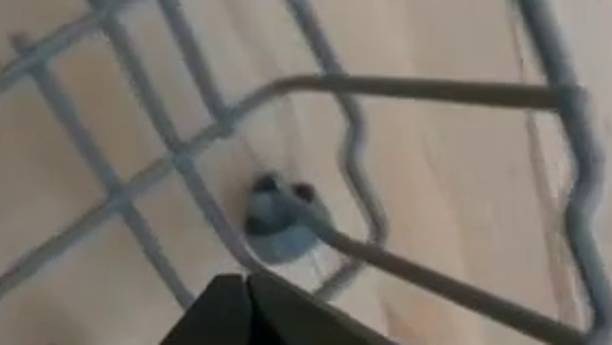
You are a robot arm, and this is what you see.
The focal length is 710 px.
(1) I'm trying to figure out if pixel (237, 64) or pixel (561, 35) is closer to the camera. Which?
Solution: Pixel (237, 64).
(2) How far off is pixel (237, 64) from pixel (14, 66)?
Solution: 64 mm.
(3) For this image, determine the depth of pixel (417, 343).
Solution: 258 mm.
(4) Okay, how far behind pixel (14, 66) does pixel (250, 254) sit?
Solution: 46 mm.
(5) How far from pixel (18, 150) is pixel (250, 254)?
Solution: 78 mm.
